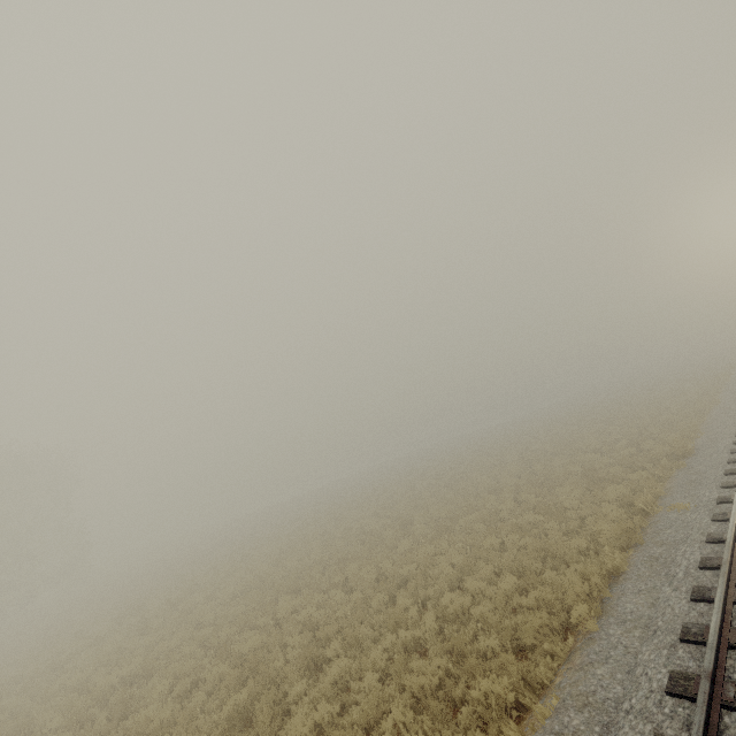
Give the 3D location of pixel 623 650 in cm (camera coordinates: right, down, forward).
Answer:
(407, 450, 586)

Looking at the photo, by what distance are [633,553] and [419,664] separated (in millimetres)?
5609

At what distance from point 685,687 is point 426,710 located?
393cm

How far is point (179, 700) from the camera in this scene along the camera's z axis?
9859 mm

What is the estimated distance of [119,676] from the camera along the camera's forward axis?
490 inches

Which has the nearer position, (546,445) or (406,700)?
(406,700)

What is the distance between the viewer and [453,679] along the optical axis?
6.84 meters

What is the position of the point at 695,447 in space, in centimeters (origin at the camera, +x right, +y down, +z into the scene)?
(1277, 312, 1436)

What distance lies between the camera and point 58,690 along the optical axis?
13141mm

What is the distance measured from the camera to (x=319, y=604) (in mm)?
12625

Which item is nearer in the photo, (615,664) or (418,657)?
(615,664)

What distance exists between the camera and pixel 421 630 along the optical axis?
8562 millimetres

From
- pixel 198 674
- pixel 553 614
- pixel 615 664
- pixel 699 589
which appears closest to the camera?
pixel 615 664

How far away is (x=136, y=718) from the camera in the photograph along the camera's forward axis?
9.03m

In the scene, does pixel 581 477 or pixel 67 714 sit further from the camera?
pixel 581 477

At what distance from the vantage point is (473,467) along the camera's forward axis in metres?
27.0

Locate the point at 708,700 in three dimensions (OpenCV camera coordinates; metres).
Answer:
(3.92, 3.83, 4.23)

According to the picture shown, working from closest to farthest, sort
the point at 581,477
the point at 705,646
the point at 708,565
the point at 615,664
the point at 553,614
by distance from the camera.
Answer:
1. the point at 705,646
2. the point at 615,664
3. the point at 708,565
4. the point at 553,614
5. the point at 581,477

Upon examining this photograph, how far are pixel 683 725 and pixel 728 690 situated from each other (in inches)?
28.7

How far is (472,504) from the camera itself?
1769cm

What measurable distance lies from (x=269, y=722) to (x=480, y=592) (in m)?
5.48

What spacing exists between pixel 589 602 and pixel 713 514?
4066 mm
